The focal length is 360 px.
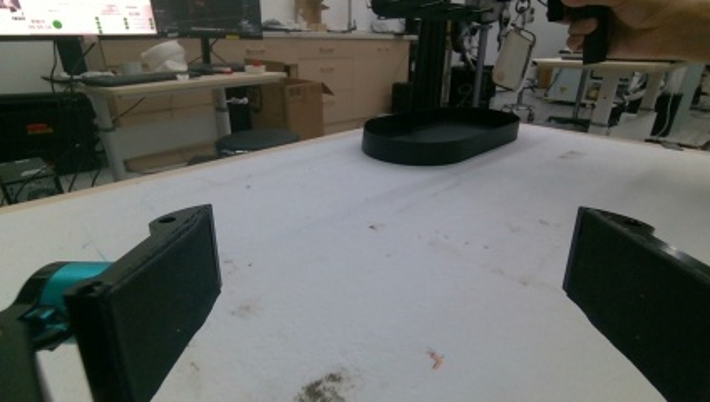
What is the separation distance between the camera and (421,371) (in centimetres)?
16.9

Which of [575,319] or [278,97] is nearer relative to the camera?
[575,319]

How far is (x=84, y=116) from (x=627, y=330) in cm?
262.5

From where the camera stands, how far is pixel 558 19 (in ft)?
1.421

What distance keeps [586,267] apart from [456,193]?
0.936ft

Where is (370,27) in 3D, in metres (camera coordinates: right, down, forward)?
(0.142, -1.575, 3.289)

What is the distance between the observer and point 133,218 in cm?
31.5

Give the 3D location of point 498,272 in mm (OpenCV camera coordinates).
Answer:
(95, 48, 242)

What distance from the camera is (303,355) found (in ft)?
0.582

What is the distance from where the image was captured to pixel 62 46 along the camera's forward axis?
1.375m

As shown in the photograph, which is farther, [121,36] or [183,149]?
[183,149]

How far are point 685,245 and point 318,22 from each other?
10.137 ft

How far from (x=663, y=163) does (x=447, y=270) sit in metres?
0.407

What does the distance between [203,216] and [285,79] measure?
2.396 meters

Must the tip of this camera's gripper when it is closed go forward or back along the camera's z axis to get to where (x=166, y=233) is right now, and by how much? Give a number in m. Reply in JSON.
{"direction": "back", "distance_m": 0.042}

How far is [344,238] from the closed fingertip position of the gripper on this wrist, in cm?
17.1

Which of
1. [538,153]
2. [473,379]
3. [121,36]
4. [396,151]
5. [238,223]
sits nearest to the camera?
[473,379]

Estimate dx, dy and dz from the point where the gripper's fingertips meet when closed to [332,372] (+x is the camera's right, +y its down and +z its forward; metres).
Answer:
(-0.020, 0.072, 0.054)

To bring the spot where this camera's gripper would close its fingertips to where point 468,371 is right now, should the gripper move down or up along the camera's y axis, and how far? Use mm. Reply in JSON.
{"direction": "down", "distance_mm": 72}

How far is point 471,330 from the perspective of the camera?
19.2 cm

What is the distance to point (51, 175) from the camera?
4.380 feet

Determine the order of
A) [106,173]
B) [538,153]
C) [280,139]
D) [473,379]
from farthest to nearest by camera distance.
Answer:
[106,173], [280,139], [538,153], [473,379]

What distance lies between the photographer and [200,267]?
0.078m

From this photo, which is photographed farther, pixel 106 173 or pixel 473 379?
pixel 106 173

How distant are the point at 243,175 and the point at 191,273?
35.6 cm

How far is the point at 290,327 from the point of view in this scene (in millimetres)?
195

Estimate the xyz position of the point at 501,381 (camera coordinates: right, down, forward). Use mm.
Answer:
(66, 82, 164)
